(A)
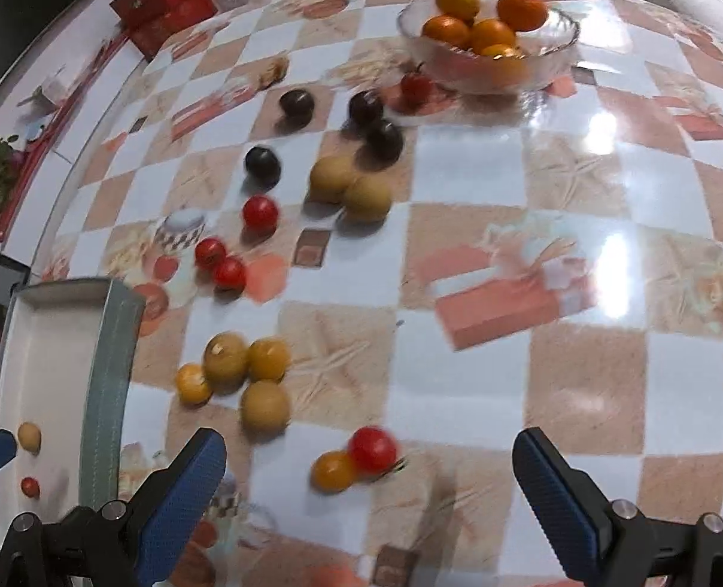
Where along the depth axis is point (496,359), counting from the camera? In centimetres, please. 16.4 centimetres.
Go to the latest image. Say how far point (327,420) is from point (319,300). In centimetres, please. 6.4 centimetres.
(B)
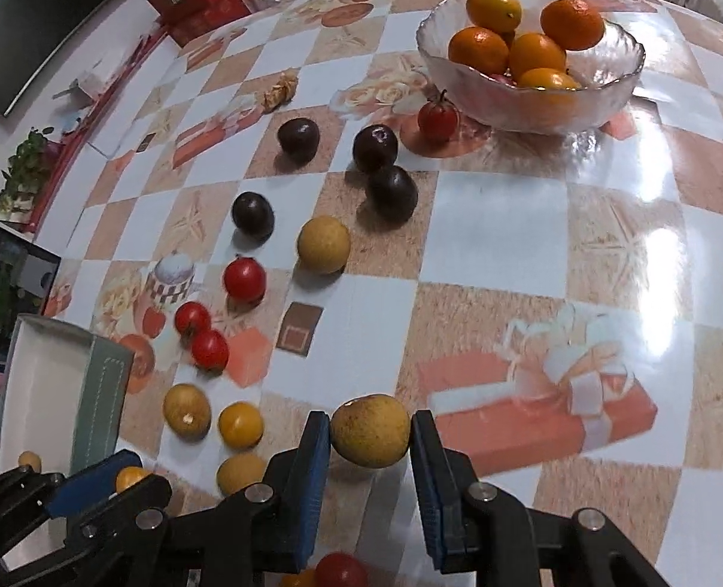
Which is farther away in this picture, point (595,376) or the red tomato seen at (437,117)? The red tomato seen at (437,117).
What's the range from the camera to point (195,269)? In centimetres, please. 22.1 centimetres.
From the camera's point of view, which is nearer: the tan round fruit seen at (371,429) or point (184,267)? The tan round fruit seen at (371,429).
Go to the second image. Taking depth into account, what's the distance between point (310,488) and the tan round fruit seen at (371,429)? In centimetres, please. 3.4 centimetres.
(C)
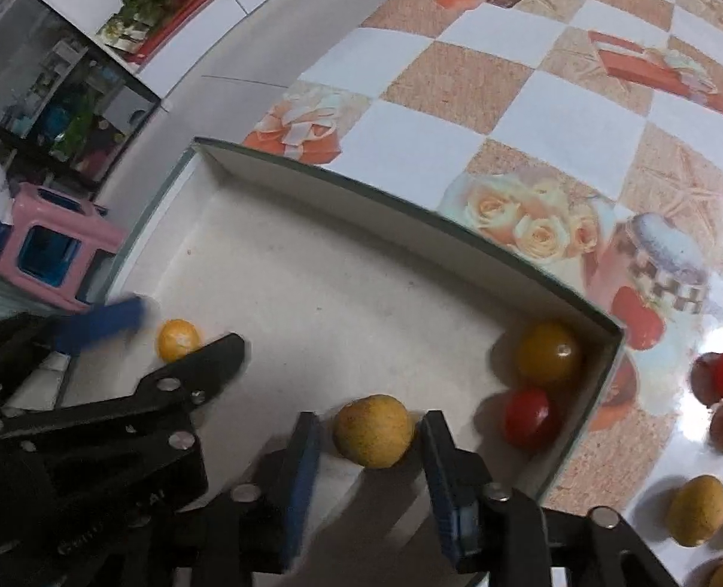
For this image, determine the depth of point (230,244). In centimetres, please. 18.1 centimetres.
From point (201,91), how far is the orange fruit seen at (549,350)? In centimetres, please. 160.9 centimetres.
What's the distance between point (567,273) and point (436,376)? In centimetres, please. 6.6 centimetres.
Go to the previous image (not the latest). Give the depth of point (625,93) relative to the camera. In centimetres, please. 12.2 centimetres.
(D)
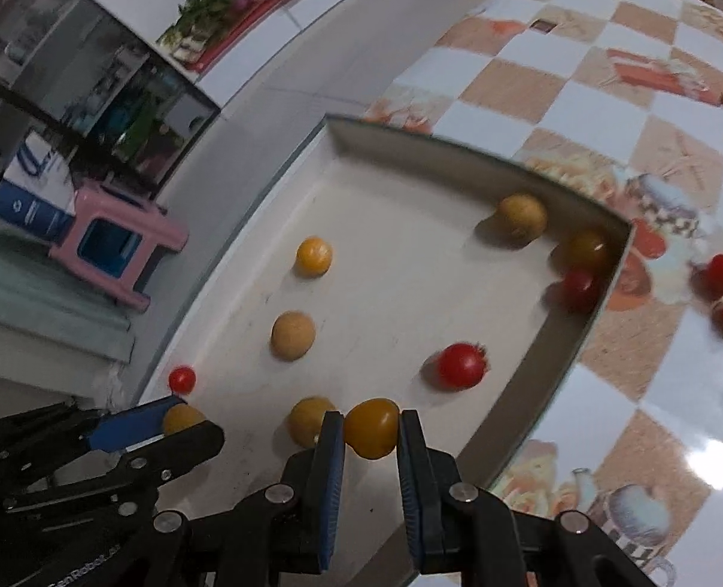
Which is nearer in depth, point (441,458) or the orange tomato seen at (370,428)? Point (441,458).
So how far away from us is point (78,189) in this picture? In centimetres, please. 93.7 centimetres.
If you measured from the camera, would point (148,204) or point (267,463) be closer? Point (267,463).
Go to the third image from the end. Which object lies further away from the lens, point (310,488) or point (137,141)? Point (137,141).
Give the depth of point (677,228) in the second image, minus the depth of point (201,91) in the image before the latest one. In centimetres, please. -112.8 centimetres.
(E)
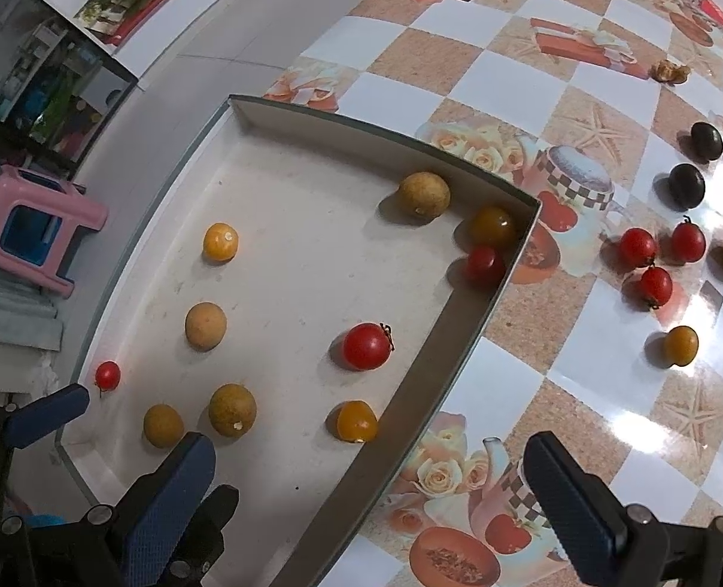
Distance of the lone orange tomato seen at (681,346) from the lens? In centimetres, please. 13.4 centimetres.
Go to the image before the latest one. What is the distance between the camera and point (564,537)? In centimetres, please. 5.6 centimetres.
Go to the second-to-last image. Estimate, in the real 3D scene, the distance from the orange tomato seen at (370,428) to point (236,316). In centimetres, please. 16.6 centimetres.
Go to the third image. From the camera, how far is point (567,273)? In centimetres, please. 12.8 centimetres.
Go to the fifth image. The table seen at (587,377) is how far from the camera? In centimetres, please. 16.1 centimetres.
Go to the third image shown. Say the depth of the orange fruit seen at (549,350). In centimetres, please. 10.4 centimetres.
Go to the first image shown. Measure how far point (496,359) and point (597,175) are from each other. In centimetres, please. 13.3 centimetres.
